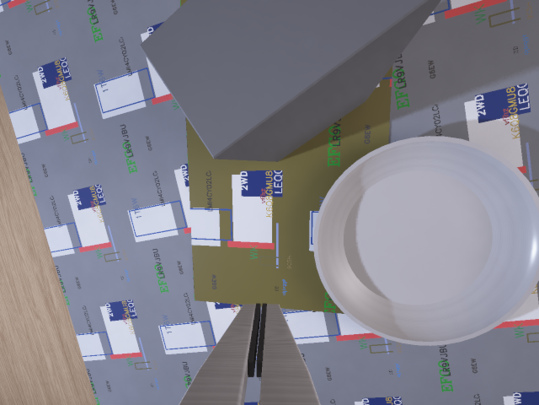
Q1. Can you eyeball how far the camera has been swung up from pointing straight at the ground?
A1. 13 degrees

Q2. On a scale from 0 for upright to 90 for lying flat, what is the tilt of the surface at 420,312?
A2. 59 degrees

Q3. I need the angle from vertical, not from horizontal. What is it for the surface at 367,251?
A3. 90 degrees

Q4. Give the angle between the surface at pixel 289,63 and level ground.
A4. 0 degrees

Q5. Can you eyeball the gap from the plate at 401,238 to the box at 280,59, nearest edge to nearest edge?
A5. 0.048 meters

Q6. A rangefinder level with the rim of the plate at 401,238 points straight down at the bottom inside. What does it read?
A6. 0.023 meters

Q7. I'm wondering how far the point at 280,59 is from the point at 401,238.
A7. 0.261 meters

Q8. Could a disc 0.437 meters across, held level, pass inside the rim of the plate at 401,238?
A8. No

